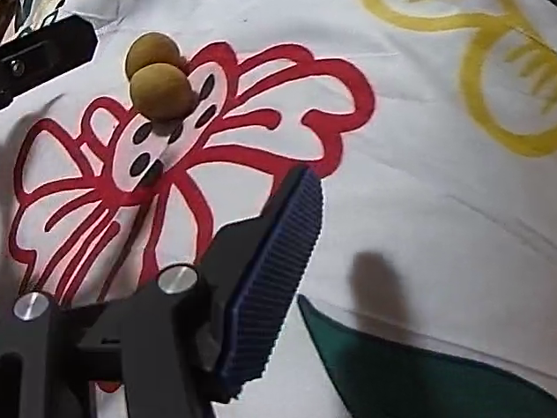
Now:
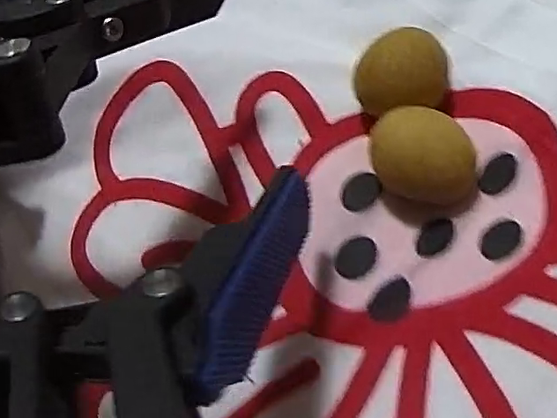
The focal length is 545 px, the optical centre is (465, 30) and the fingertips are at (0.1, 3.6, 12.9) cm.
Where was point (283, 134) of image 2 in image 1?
[105, 127]
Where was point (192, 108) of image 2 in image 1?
[59, 137]
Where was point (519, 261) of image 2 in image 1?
[212, 120]
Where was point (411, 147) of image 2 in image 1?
[145, 85]
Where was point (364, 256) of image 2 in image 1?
[143, 161]
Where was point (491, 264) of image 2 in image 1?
[199, 129]
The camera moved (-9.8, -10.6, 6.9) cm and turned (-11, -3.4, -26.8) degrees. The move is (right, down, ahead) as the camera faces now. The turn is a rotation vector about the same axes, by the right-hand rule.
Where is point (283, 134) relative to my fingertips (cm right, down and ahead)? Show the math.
In image 1: (105, 127)
Lens distortion: too large to triangulate
Depth by eye ~ 15.5 cm
Right of the camera ~ -5.5 cm
Down from the camera ~ 3.1 cm
From the fingertips = (right, down, depth) - fingertips = (-5.5, 3.1, 15.5) - (0.1, 3.6, 12.9) = (-5.6, -0.5, 2.6) cm
Between the fingers? no
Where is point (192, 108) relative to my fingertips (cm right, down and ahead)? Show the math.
In image 1: (59, 137)
Lens distortion: too large to triangulate
Depth by eye ~ 15.5 cm
Right of the camera ~ -8.6 cm
Down from the camera ~ 2.5 cm
From the fingertips = (right, down, depth) - fingertips = (-8.6, 2.5, 15.5) - (0.1, 3.6, 12.9) = (-8.7, -1.1, 2.6) cm
Between the fingers? no
